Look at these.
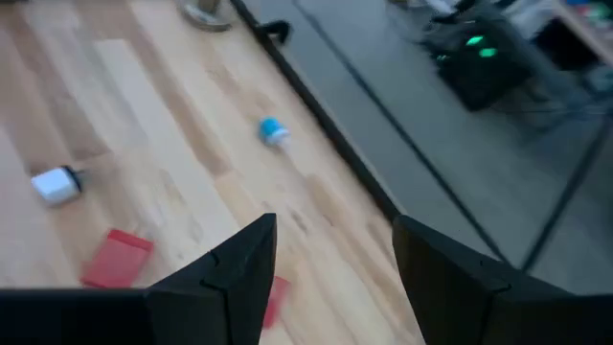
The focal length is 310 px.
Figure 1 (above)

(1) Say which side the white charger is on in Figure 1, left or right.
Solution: Left.
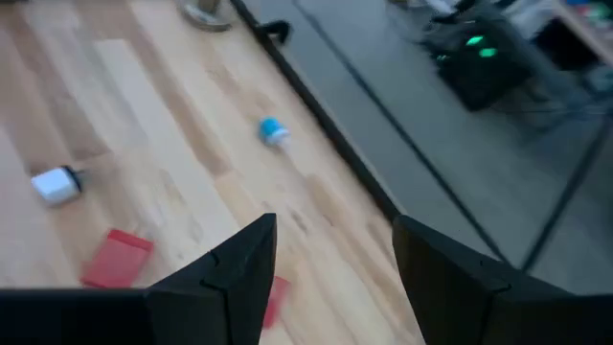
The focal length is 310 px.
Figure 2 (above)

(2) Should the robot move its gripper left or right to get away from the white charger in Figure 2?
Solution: Right.
